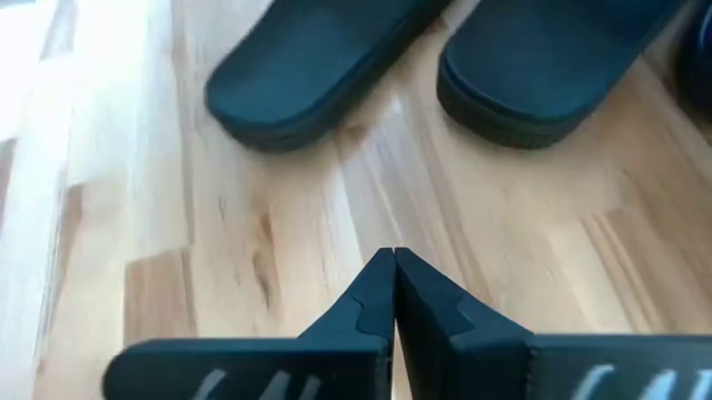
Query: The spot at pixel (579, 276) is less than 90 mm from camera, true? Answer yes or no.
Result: No
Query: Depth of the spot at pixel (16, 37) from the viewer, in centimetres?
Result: Looks like 29.7 cm.
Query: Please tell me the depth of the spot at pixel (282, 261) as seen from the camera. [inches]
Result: It's roughly 7.2 in from the lens.
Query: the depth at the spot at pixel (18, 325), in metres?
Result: The spot at pixel (18, 325) sits about 0.197 m away.
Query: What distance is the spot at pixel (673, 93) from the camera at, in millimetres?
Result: 182 mm or so.
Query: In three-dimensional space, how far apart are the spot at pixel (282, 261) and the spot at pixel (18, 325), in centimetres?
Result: About 15.3 cm apart.
